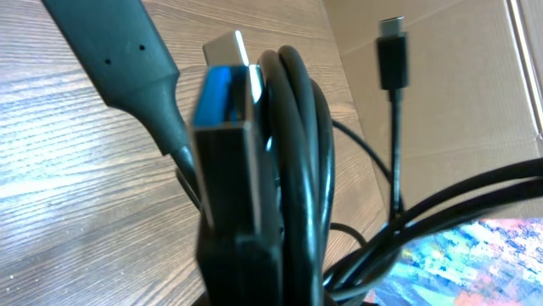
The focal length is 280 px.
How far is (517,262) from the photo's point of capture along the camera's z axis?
77.5 cm

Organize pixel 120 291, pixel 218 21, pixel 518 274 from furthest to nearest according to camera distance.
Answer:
pixel 518 274 > pixel 218 21 > pixel 120 291

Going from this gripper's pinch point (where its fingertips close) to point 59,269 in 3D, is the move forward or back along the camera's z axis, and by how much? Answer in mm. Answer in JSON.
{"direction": "forward", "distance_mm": 188}

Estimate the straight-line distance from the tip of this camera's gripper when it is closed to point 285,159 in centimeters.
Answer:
4.1

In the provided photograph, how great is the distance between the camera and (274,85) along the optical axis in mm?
81

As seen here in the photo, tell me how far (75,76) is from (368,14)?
0.825 meters

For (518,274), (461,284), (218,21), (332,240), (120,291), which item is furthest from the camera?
(461,284)

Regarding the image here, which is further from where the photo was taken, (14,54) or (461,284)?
(461,284)

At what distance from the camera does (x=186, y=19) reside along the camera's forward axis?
47.1 cm

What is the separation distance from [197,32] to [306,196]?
1.615ft

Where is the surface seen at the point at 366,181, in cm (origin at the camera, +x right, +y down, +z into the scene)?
(30.1, 9.0, 88.4)

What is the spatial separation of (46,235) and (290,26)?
0.672 meters

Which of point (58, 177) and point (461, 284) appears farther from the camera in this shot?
point (461, 284)

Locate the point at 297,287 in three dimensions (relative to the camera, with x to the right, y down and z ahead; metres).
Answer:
(0.006, 0.030, 0.062)

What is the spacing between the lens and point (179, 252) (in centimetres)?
38.2

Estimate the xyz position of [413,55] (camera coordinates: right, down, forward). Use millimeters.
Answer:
(414, -286, 803)

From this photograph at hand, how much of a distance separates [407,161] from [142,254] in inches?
31.65

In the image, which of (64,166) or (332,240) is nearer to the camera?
(64,166)

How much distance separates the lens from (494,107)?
0.715m

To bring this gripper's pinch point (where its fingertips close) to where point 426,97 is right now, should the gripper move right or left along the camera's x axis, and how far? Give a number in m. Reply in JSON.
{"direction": "right", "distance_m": 0.454}

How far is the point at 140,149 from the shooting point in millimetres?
370

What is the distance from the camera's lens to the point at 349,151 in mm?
837

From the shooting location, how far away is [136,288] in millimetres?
332

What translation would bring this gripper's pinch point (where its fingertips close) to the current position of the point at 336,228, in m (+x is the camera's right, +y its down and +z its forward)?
(0.161, 0.152, 0.591)

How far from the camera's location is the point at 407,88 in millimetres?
831

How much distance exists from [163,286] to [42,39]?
32.9 centimetres

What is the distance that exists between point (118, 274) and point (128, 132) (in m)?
0.175
